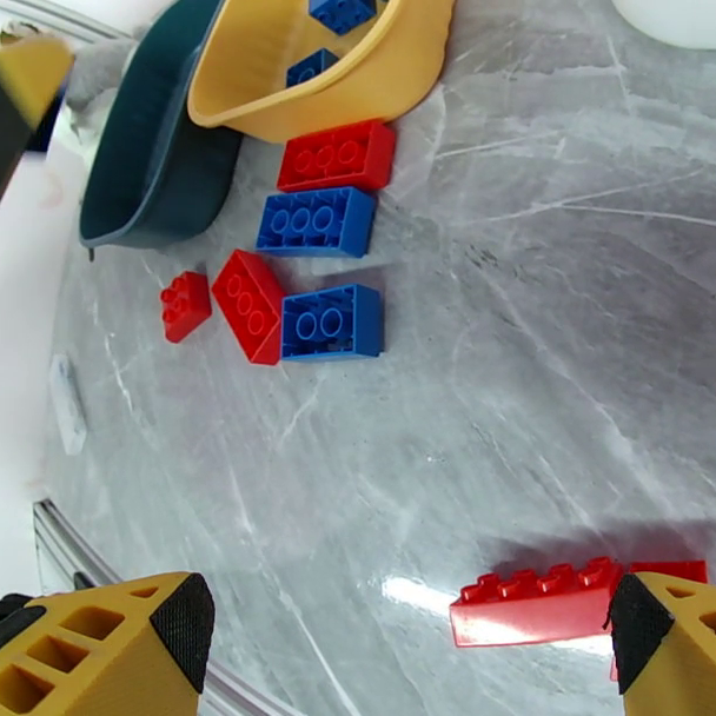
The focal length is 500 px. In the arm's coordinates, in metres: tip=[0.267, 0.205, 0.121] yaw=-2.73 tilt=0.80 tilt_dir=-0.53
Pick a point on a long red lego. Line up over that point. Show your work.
Long red lego: at (536, 602)
Going straight down, the gripper lands at: (562, 516)
Gap right in the picture ≈ 0.000 m
Gap up in the picture ≈ -0.026 m
Picture right, in the arm's axes = (cos(yaw), sin(yaw)) = (cos(-2.73), sin(-2.73)) = (-0.916, -0.400)
Picture up, in the arm's axes = (-sin(yaw), cos(yaw)) = (0.400, -0.916)
Move = gap right × picture right + gap up × picture up = 0.000 × (-0.916, -0.400) + (-0.026) × (0.400, -0.916) = (-0.010, 0.024) m
Target = tip + move = (0.267, 0.205) + (-0.010, 0.024) = (0.257, 0.229) m
Length of the move = √((-0.010)² + 0.024²) = 0.026 m
Already lined up (within 0.02 m)? 0.026 ≥ 0.02, so no
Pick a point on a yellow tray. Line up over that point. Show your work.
Yellow tray: at (395, 66)
Going straight down, the gripper lands at: (562, 516)
Gap right in the picture ≈ -0.049 m
Gap up in the picture ≈ 0.200 m
Picture right, in the arm's axes = (cos(yaw), sin(yaw)) = (cos(-2.73), sin(-2.73)) = (-0.916, -0.400)
Picture up, in the arm's axes = (-sin(yaw), cos(yaw)) = (0.400, -0.916)
Move = gap right × picture right + gap up × picture up = -0.049 × (-0.916, -0.400) + 0.200 × (0.400, -0.916) = (0.125, -0.164) m
Target = tip + move = (0.267, 0.205) + (0.125, -0.164) = (0.392, 0.041) m
Length of the move = √(0.125² + (-0.164)²) = 0.206 m
Already lined up (within 0.02 m)? 0.206 ≥ 0.02, so no
